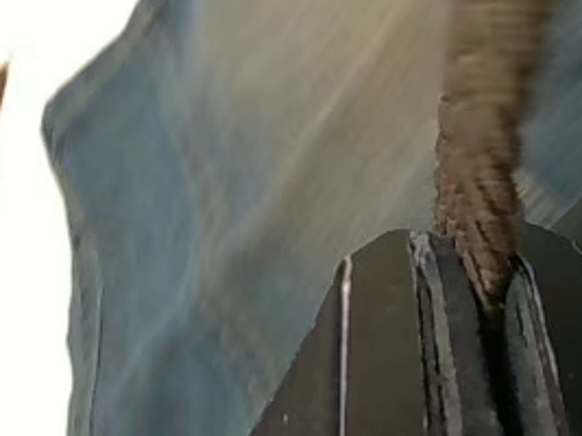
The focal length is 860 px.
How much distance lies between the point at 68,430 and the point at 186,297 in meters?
0.083

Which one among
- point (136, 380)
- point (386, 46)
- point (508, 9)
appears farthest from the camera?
point (136, 380)

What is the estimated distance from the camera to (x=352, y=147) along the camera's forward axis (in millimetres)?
198

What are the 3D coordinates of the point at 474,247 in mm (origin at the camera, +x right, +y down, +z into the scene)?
(17, 3, 76)

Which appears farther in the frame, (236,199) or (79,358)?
(79,358)

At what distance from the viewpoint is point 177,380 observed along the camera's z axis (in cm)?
24.1

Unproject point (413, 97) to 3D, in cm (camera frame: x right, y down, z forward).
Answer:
(2.6, -2.6, 18.1)

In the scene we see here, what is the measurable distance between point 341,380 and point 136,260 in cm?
23.8

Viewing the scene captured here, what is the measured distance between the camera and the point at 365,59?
0.668ft

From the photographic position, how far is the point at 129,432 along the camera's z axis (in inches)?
10.24

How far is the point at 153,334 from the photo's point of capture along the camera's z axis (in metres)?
0.265

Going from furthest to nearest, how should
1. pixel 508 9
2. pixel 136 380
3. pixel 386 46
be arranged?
1. pixel 136 380
2. pixel 386 46
3. pixel 508 9

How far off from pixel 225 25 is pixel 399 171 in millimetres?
134

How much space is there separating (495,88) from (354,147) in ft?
0.394

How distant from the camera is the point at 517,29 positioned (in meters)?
0.076

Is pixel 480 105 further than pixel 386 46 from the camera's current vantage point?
No

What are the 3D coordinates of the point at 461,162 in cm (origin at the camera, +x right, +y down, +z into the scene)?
(1.6, -0.5, 7.9)

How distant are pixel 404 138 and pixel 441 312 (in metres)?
0.112

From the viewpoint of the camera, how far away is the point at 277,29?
0.832ft

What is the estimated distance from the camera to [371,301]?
7.1 cm

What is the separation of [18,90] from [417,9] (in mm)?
408

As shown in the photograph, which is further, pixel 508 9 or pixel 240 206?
pixel 240 206

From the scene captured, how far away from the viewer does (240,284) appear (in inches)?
8.89
